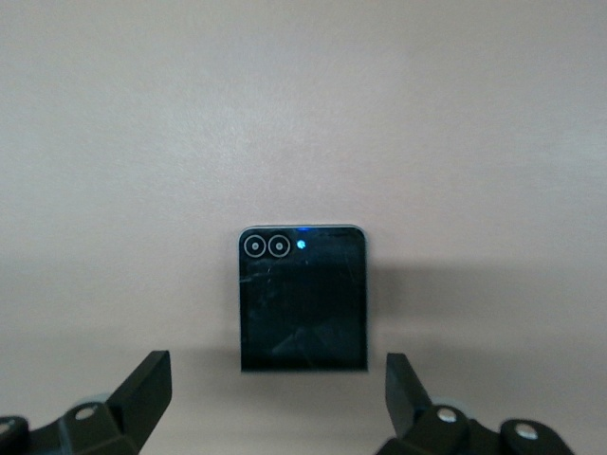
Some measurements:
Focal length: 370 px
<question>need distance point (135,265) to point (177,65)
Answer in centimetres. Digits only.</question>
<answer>12.2</answer>
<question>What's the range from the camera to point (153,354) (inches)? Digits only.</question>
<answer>5.6</answer>
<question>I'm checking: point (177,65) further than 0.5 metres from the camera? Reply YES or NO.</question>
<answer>NO.</answer>
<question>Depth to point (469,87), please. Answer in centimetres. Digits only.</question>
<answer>21.2</answer>
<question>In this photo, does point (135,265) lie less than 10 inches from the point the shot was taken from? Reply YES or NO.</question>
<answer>YES.</answer>
